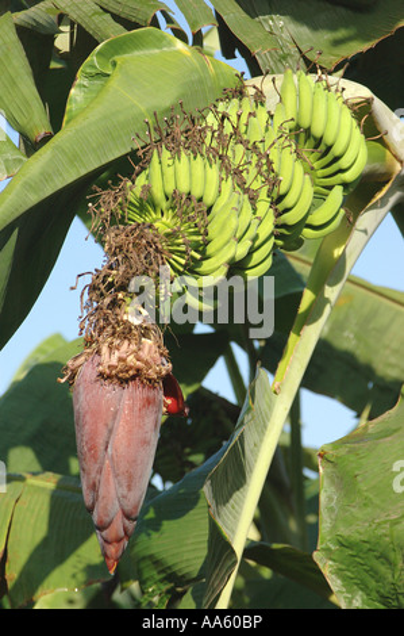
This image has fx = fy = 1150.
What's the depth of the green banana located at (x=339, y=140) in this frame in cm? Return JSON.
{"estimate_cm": 165}
